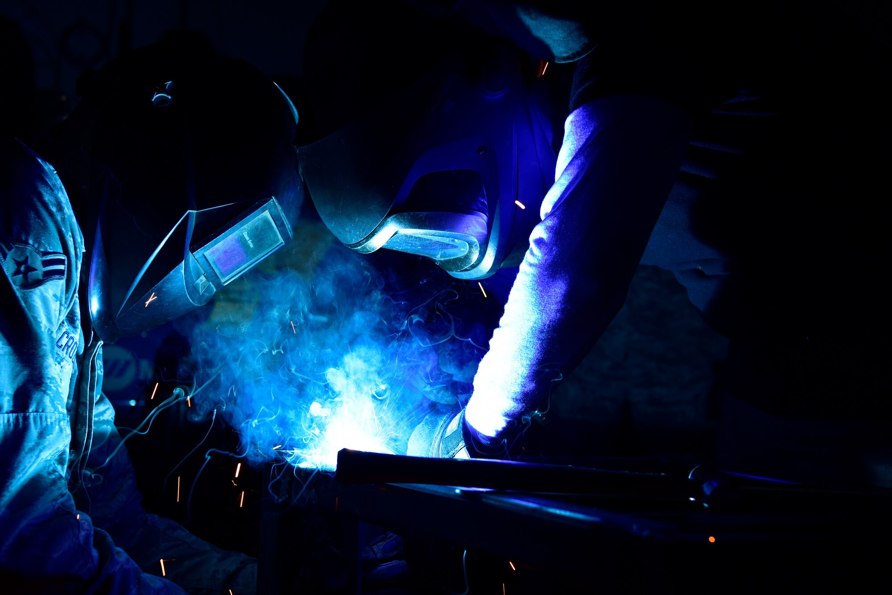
### what is distance of the dark welding helmet at (177, 180) to the camera
Answer in centimeters.
65.6 cm or so.

### Say the depth of the surface at (214, 195). Answer in centimeters.
It's about 66.2 cm away.

### Tell me if the surface at (867, 456) is nearer to the camera than 40 cm. Yes or no?
No

### How far is the surface at (214, 195) located from the dark welding helmet at (177, 180)? Answer in centimeters.
Best guess: 4.1 cm.

### Quick one: depth of the surface at (864, 336)? Answer in centimeters.
Close to 56.9 cm.

### I want to know how far the surface at (793, 300) is from the camera. Answer in centimeters.
Roughly 59.2 cm.

### How far apart, point to point, are the surface at (793, 300) and the surface at (864, 336)? Answer in centimeters.
Roughly 6.7 cm in a straight line.

